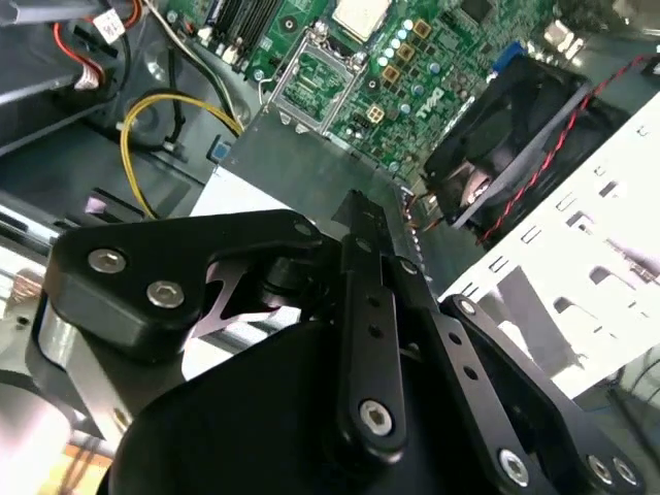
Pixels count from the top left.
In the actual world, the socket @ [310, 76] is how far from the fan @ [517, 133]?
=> 16.5 cm
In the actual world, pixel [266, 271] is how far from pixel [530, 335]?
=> 30.6 cm
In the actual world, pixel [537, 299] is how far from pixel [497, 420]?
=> 32.7 cm
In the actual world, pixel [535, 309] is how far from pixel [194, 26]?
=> 35.9 cm
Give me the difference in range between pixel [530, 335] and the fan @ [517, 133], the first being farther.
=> 12.4 cm
